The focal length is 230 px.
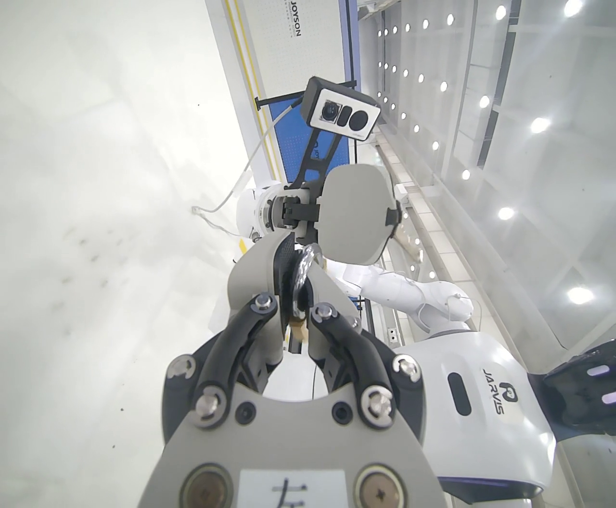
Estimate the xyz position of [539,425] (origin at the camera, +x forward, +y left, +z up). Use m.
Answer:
(0.343, -0.408, -0.292)

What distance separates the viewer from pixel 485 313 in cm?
637.3

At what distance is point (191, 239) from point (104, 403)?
0.22 m

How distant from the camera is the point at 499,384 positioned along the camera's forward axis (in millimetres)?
374

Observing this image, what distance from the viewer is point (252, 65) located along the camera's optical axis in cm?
225.7

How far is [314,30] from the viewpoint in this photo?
2020 millimetres

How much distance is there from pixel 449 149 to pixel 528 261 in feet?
12.31

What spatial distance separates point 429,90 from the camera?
21.752 ft

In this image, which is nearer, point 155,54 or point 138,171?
point 138,171

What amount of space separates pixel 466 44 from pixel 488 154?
274.2 centimetres

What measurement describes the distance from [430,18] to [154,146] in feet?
30.55

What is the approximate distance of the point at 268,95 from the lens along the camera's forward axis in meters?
2.44

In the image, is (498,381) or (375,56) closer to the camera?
(498,381)

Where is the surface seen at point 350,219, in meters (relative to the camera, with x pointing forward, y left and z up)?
(0.132, -0.029, 0.020)

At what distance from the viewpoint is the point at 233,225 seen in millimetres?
502

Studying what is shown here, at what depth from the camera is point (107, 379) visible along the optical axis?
0.673ft

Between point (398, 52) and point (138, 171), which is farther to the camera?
point (398, 52)

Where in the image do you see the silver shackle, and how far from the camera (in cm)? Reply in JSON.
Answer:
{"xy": [304, 275], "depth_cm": 11.6}
